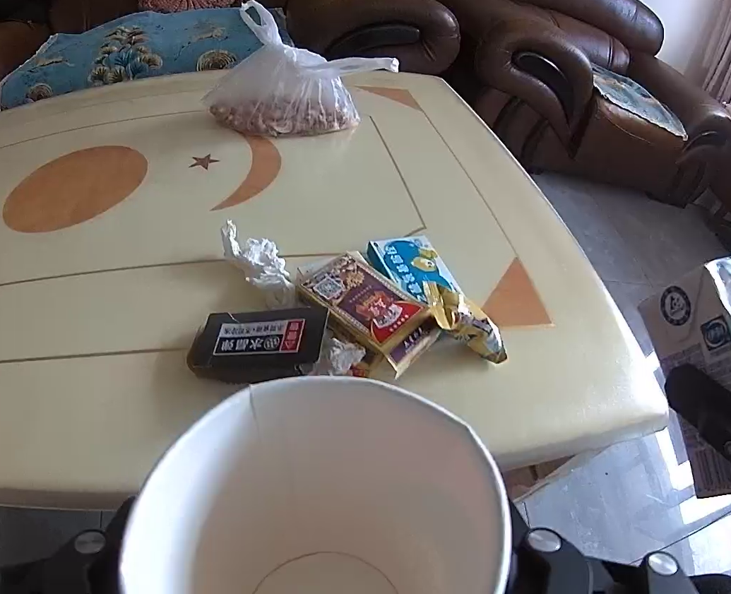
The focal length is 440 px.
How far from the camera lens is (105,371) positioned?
0.977 ft

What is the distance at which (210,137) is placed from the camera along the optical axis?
0.553m

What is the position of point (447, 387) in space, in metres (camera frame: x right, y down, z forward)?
(0.067, 0.071, 0.340)

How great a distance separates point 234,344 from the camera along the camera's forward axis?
0.981 feet

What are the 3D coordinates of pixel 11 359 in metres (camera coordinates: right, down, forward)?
(-0.309, 0.045, 0.286)

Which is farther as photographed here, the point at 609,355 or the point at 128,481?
the point at 609,355

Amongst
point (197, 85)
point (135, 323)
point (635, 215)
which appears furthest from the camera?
point (635, 215)

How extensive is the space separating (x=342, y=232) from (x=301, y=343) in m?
0.188

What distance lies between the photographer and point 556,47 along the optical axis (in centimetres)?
115.9

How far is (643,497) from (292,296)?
3.056 ft

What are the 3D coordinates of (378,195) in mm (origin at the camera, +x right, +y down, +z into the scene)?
(16, -119, 501)

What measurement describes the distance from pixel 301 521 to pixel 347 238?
1.194 ft

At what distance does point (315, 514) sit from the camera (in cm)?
9.5

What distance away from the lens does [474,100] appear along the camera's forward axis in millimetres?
1334

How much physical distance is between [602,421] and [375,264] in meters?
0.256

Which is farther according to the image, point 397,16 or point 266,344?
point 397,16

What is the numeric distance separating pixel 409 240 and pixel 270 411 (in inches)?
13.58

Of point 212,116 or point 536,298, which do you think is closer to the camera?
point 536,298

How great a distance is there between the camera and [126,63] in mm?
960

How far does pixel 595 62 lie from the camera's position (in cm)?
163.4

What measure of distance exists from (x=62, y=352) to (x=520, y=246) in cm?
48.3

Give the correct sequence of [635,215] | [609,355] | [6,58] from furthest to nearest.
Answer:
[635,215], [6,58], [609,355]

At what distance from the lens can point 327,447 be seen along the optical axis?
9.5cm
